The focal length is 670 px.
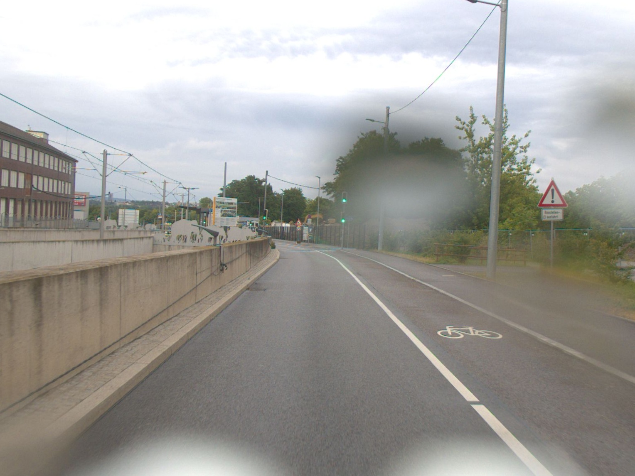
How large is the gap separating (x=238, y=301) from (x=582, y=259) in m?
11.1

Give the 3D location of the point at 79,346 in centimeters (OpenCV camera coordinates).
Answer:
(-223, 97, 638)

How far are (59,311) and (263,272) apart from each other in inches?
703

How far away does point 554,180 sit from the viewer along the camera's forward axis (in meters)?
18.4

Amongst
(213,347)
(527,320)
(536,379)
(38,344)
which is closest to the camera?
(38,344)

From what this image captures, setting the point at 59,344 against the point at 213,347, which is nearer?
the point at 59,344

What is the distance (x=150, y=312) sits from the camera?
357 inches

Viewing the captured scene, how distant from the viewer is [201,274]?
13.2 m

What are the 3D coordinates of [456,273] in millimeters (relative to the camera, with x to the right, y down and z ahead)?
(5210, 1248, 24990)

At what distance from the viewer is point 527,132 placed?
58.5 meters

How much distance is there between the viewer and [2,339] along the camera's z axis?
4791mm

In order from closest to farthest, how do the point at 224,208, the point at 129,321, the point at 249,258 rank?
the point at 129,321
the point at 249,258
the point at 224,208

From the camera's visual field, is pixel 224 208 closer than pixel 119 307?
No

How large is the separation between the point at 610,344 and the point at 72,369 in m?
6.68

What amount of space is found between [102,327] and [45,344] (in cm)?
148

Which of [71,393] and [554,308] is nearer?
[71,393]

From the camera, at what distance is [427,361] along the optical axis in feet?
26.8

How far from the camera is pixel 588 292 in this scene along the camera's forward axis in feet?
52.2

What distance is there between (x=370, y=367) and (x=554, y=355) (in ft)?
8.29

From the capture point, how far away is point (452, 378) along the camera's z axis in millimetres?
7128

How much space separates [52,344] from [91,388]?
541 mm

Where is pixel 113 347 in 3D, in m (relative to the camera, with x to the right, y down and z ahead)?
(-2.26, 1.15, 7.49)

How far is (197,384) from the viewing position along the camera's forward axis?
6.71 metres
